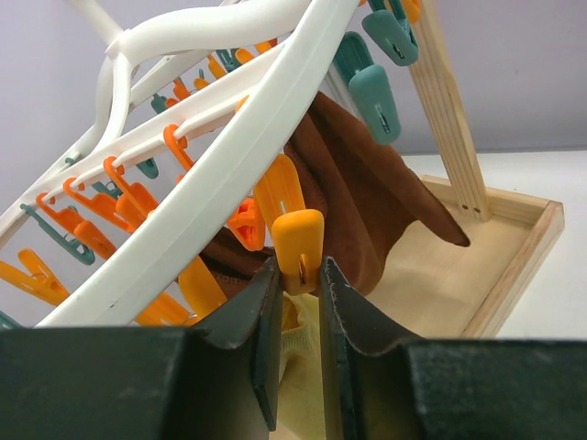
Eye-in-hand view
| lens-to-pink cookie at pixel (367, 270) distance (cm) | Not in frame |
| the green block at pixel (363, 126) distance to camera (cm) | Not found |
